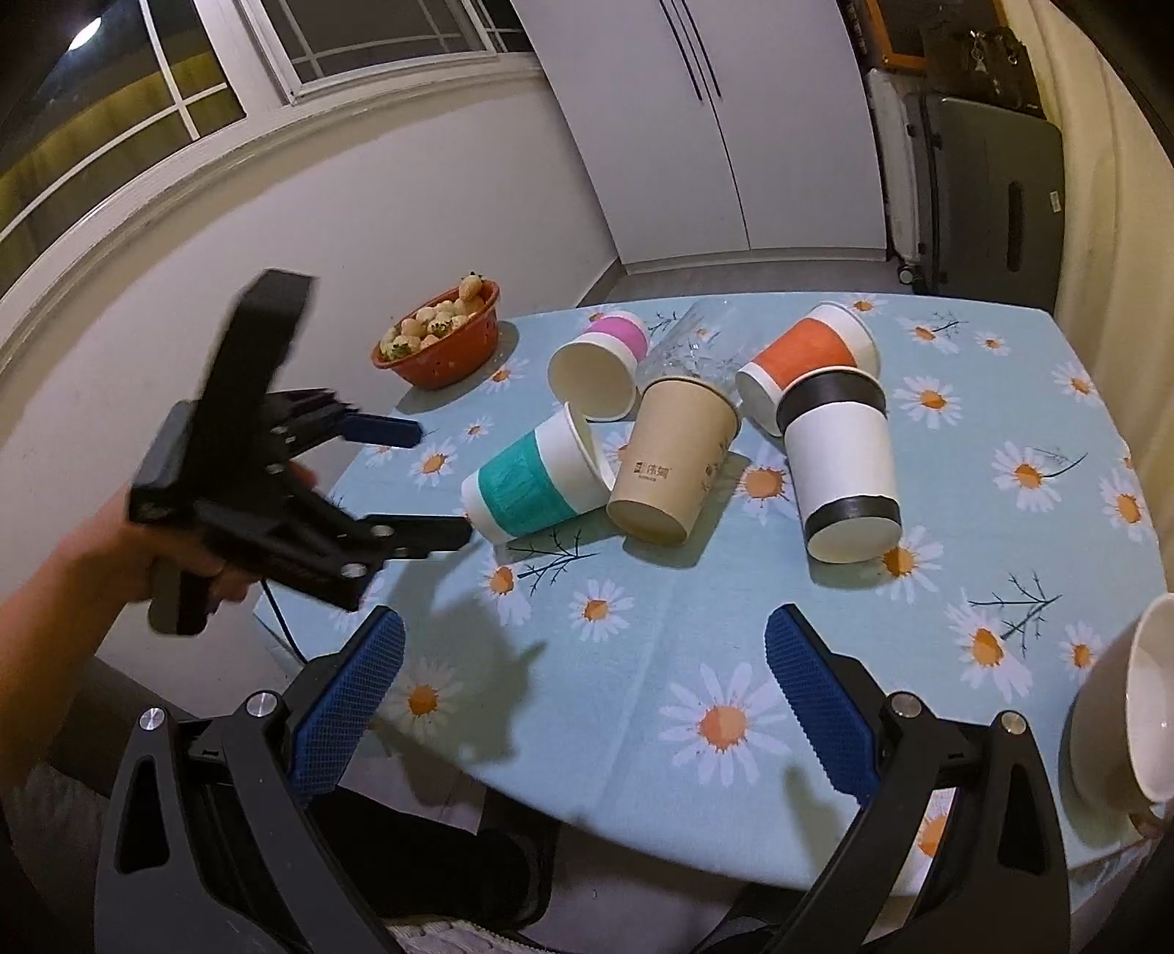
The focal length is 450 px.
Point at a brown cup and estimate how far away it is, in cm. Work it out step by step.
Position in the image: (687, 425)
Edge pixels: (627, 444), (715, 476)
Apparent size = sqrt((715 - 627)**2 + (476 - 444)**2) = 94 px
Actual size ~ 5.5 cm
Depth = focal length * actual size / apparent size = 450 * 5.5 / 94 = 26.3 cm
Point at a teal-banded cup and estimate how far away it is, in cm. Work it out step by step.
Position in the image: (552, 475)
Edge pixels: (509, 446), (564, 519)
Apparent size = sqrt((564 - 509)**2 + (519 - 446)**2) = 91 px
Actual size ~ 5.8 cm
Depth = focal length * actual size / apparent size = 450 * 5.8 / 91 = 28.7 cm
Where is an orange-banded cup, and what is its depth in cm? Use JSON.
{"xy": [829, 336], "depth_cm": 25.3}
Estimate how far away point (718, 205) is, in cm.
127.0
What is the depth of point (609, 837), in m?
0.17
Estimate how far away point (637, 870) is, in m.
0.42
